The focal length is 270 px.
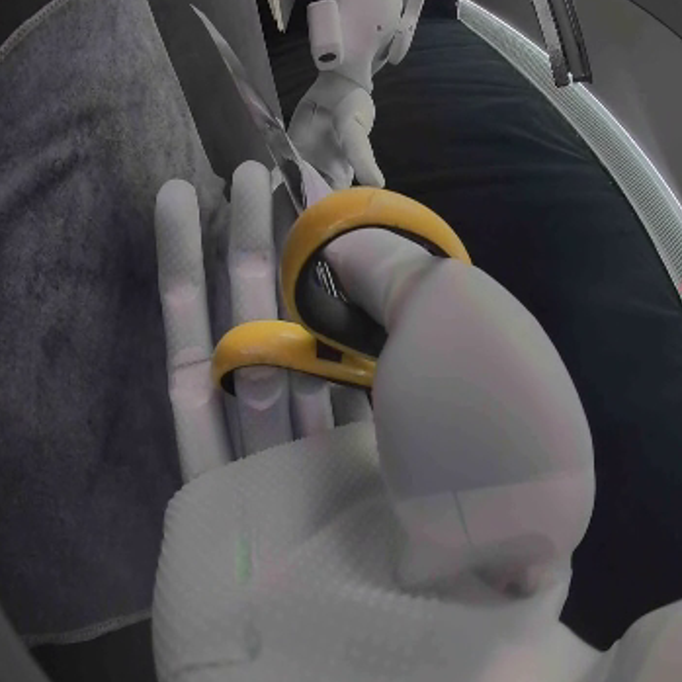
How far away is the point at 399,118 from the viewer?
112.8 centimetres

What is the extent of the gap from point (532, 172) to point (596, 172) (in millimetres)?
480

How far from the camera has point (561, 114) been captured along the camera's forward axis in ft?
3.296

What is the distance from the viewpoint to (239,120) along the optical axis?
1.073ft

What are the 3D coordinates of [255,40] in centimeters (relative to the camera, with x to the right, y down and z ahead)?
(-19.5, -46.5, 37.2)

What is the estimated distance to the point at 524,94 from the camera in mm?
1117

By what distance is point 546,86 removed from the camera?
3.402 feet

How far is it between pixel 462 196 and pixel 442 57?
4.226ft

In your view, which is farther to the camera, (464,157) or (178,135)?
(464,157)

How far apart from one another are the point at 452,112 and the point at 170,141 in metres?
1.460

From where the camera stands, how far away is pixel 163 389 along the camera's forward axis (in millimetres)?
166

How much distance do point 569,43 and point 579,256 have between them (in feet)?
2.303

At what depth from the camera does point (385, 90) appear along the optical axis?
1.231 metres

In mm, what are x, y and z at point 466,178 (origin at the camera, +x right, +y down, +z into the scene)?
(526, -552, 944)

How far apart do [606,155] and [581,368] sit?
1.090m

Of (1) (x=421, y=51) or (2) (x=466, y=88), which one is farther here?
(1) (x=421, y=51)

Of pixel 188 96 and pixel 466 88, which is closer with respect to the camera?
pixel 188 96

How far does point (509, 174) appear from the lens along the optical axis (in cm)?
91.7

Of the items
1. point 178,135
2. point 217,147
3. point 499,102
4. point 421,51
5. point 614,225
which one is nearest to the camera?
point 178,135

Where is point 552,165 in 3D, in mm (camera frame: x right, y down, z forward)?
(1037, -684, 900)

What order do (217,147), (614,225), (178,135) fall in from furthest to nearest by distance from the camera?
(614,225)
(217,147)
(178,135)

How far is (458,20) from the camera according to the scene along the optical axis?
5.336 ft

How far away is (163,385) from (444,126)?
1422 mm
